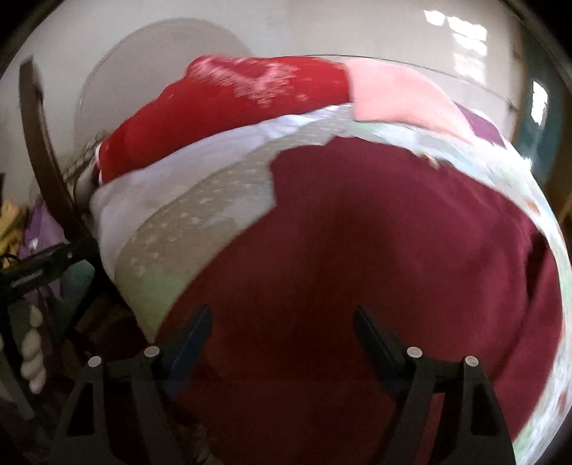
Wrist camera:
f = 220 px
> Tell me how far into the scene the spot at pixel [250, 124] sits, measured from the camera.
51.1 cm
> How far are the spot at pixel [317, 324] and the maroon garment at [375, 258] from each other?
8.0 cm
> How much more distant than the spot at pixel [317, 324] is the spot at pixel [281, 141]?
29.1 cm
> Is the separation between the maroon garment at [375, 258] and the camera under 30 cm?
yes
